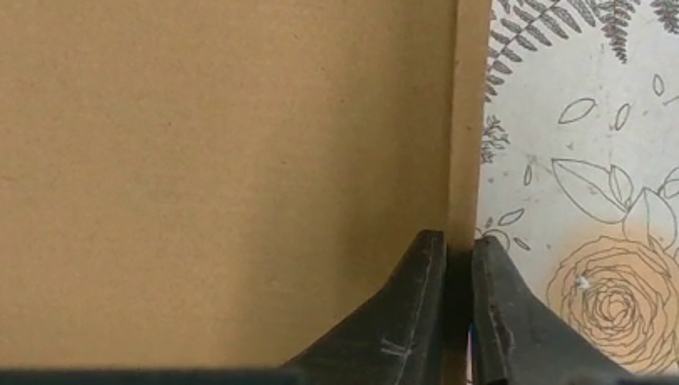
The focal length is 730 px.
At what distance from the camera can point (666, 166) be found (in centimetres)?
19.5

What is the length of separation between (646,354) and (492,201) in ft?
0.192

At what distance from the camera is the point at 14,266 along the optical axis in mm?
188

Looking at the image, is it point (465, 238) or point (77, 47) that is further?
point (77, 47)

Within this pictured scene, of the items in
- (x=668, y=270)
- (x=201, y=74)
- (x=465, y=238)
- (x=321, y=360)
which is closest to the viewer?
(x=321, y=360)

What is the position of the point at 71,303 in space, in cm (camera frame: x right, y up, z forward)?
(-6.3, -2.6, 18.8)

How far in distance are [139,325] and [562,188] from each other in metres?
0.115

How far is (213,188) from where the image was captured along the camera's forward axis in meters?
0.174

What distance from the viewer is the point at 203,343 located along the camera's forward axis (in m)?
0.184

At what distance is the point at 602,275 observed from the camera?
19.1cm

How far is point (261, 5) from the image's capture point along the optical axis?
162 mm

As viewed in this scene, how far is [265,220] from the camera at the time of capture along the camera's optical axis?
0.174 metres

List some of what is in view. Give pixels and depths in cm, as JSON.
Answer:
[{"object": "paper box", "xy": [81, 89], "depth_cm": 17.6}]

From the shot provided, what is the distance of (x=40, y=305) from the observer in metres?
0.189

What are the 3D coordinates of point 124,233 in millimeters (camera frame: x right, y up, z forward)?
(-49, -9, 181)

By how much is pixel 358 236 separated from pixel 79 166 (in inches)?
2.64

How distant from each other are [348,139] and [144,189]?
0.163 ft

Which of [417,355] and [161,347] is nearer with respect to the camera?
[417,355]
